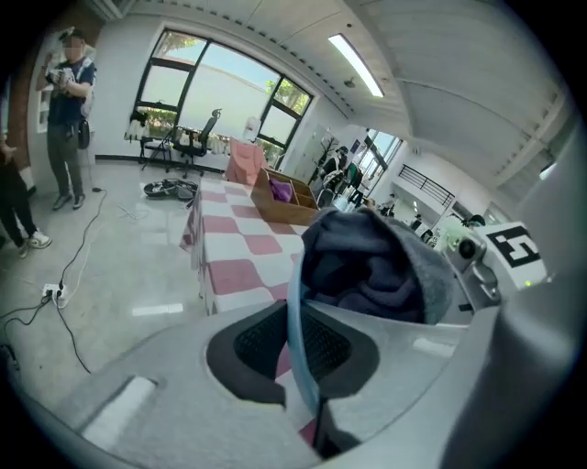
[INFO] estimated 3D distance, the pale blue plate near <295, 303> to the spot at pixel <295, 307>: 0.3 centimetres
[INFO] the pale blue plate near <295, 303> z distance from camera: 9.7 centimetres
[INFO] the spot at pixel <326, 313> z-depth: 8.1 centimetres
